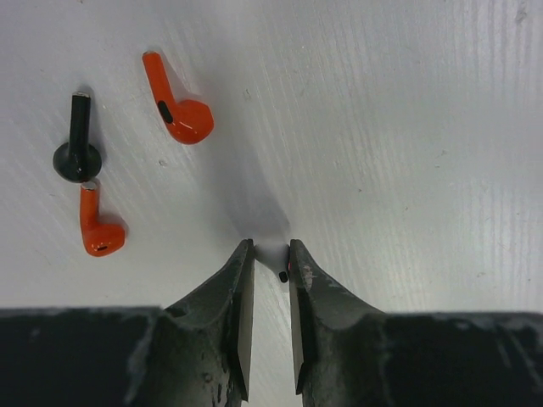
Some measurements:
How far into the scene is the point at (x=455, y=17), counting from the camera?

I'd say 11.2 cm.

What's the camera's distance to the point at (x=513, y=131)?

Close to 13.5 cm.

Say how far the point at (x=158, y=139) is from the point at (x=455, y=17).

That's roughly 11.5 cm.

Let me know the depth of the point at (x=158, y=139).

Its depth is about 12.7 cm.

When you look at this photo, can you tell me which of the two, the point at (x=338, y=381) or the point at (x=249, y=77), is positioned farther away from the camera that took it?

The point at (x=249, y=77), by depth.

Is it the case that the point at (x=518, y=19) lies farther from the camera than the point at (x=169, y=253)? Return a boolean.

False

